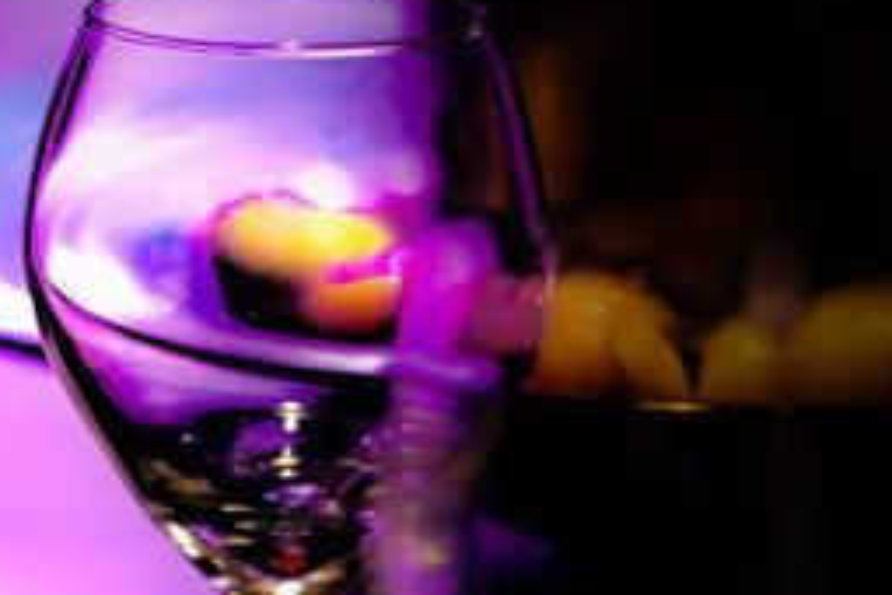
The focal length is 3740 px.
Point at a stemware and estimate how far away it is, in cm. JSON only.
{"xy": [278, 288], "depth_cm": 59.6}
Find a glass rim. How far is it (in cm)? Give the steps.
Pixel: (292, 47)
Opposite edges: (85, 12), (487, 19)
Size in the image = √((487 − 85)² + (19 − 12)²) = 402 px
True size ≈ 6.6 cm
Depth = focal length × true size ÷ size in the image = 3740 × 6.6 ÷ 402 = 61.4 cm
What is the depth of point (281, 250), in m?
0.60
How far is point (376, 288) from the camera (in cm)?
58.3
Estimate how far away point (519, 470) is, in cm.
64.9
